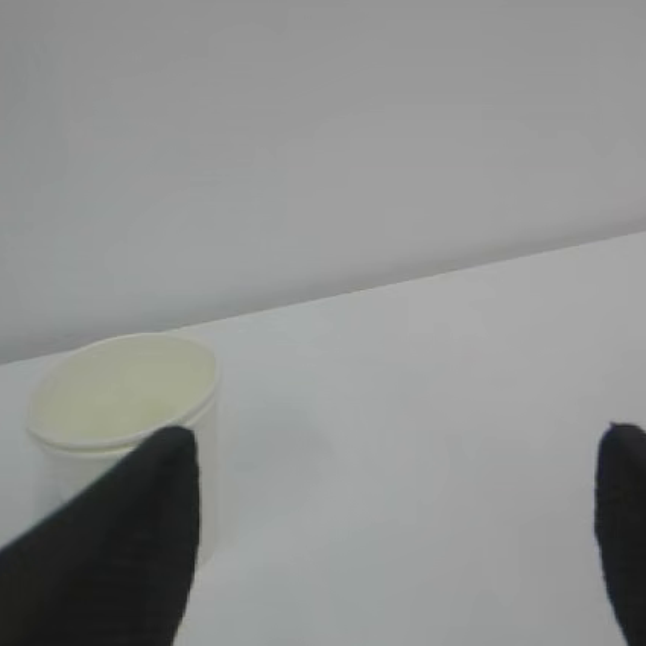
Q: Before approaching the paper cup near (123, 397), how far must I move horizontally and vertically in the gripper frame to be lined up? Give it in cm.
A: To line the gripper up with the paper cup near (123, 397) in its own frame, it should move 11.1 cm to the left and 8.2 cm down.
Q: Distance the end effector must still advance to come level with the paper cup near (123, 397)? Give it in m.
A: Along the tool axis, the paper cup near (123, 397) sits beyond the tool tip by 0.170 m.
